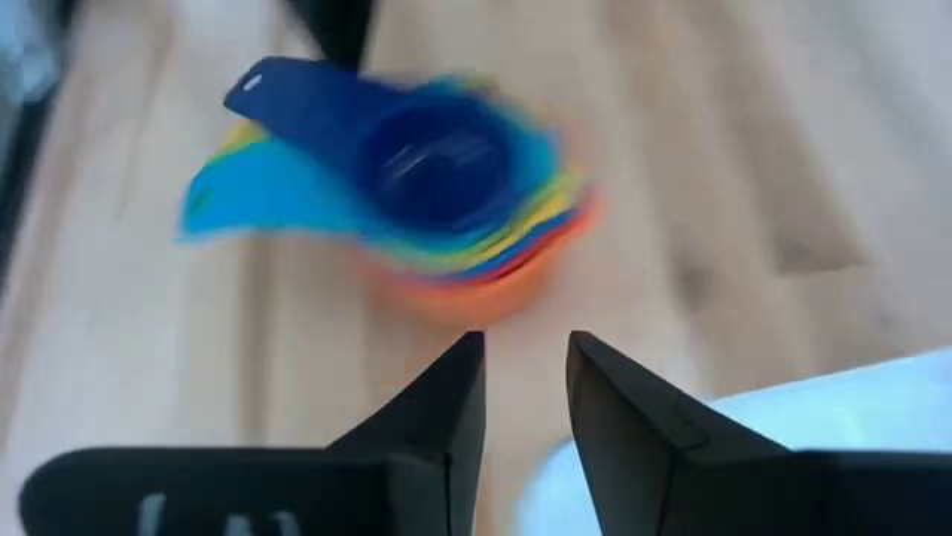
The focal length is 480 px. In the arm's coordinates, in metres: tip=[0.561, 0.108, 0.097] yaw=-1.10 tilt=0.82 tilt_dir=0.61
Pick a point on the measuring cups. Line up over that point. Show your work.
Measuring cups: at (445, 194)
Where the gripper would land: (542, 419)
Offset right in the image ≈ -0.026 m
Offset up in the image ≈ 0.059 m
Image right, in the arm's axes = (cos(yaw), sin(yaw)) = (cos(-1.10), sin(-1.10)) = (0.454, -0.891)
Image up, in the arm's axes = (-sin(yaw), cos(yaw)) = (0.891, 0.454)
Move = offset right × image right + offset up × image up = -0.026 × (0.454, -0.891) + 0.059 × (0.891, 0.454) = (0.041, 0.050) m
Goal = tip + move = (0.561, 0.108) + (0.041, 0.050) = (0.602, 0.158) m
Distance to move = √(0.041² + 0.050²) = 0.065 m
Lined up before moving (within 0.02 m)? 0.065 ≥ 0.02, so no
